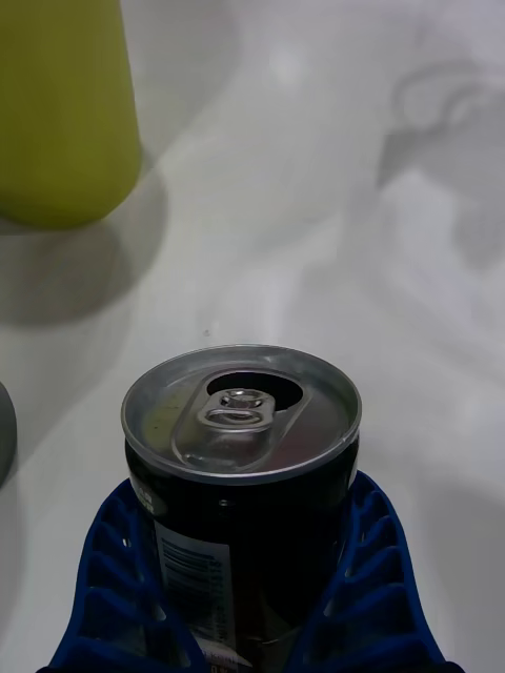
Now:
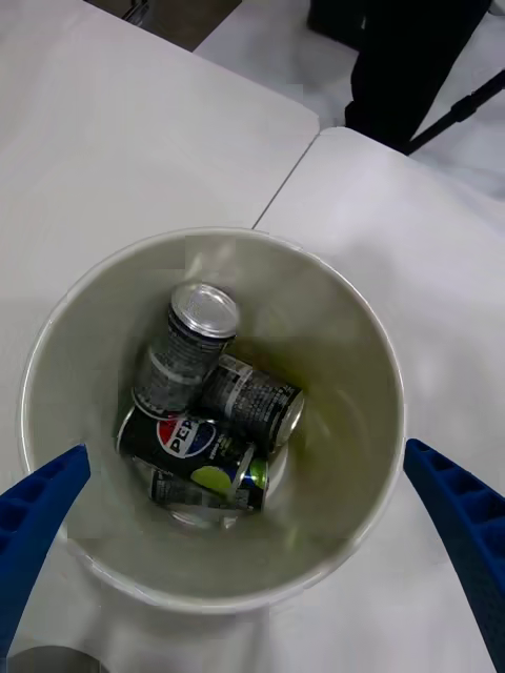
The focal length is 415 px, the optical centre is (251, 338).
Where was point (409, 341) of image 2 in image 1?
[265, 43]
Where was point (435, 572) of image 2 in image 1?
[308, 243]
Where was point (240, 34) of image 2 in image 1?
out of view
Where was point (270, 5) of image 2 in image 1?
out of view
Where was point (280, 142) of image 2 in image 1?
out of view
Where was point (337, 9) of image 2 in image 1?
out of view
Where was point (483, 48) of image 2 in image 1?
out of view
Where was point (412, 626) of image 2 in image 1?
[288, 289]
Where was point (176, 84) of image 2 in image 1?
out of view
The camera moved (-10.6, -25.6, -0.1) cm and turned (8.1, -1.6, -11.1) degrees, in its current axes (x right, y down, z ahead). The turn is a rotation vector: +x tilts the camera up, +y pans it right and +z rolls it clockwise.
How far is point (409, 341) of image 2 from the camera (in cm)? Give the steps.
Same point in image 1: (265, 43)
Lens distortion: small
Without the rotation = (265, 43) rotated by (-8.1, 1.6, 11.1) degrees = (322, 131)
Parallax in y = 131 - 341 = -210 px
Pixels from centre = 131 - 338 = -207 px
Depth = (focal length * move down - pixels from centre * move ahead) / parallax = (415 * (-25.6) - (-207) * (-0.1)) / (-210) = (-10624 - 20.7) / (-210) = -10644.7 / (-210) = 50.7 cm
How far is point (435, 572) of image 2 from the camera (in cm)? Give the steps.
Same point in image 1: (308, 243)
Lens distortion: small
Without the rotation = (308, 243) rotated by (-8.1, 1.6, 11.1) degrees = (330, 316)
Parallax in y = 316 - 572 = -256 px
Pixels from centre = 316 - 338 = -22 px
Depth = (focal length * move down - pixels from centre * move ahead) / parallax = (415 * (-25.6) - (-22) * (-0.1)) / (-256) = (-10624 - 2.2) / (-256) = -10626.2 / (-256) = 41.5 cm
